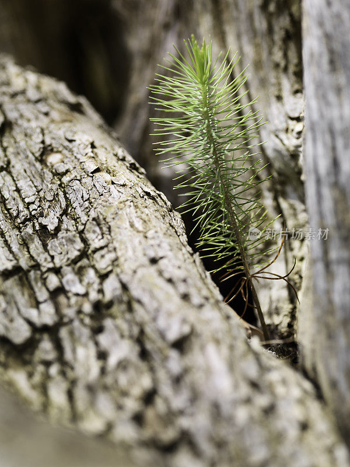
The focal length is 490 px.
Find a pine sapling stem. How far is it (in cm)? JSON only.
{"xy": [232, 213], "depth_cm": 21.5}
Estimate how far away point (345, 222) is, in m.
0.17
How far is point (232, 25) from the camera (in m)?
0.28
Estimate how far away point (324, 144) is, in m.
0.18
